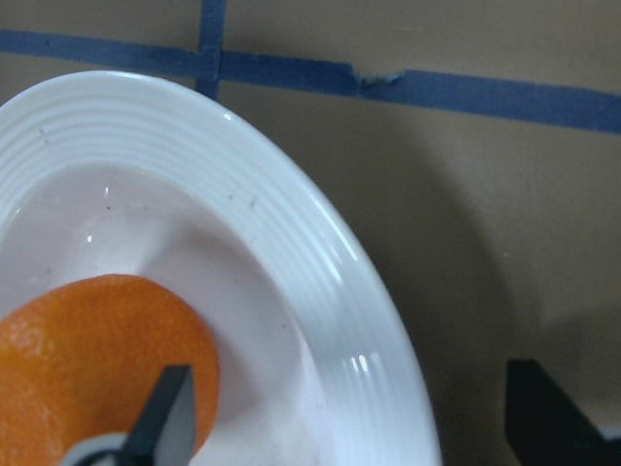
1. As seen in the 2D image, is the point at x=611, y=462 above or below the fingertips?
Below.
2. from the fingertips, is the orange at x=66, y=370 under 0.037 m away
No.
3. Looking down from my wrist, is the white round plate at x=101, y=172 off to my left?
Yes.
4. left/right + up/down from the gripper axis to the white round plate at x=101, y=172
8.0 cm to the left, then 5.8 cm up.
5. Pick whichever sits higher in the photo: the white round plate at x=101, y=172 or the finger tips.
The white round plate at x=101, y=172.
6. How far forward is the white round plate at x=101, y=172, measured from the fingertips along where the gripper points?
3.0 cm.
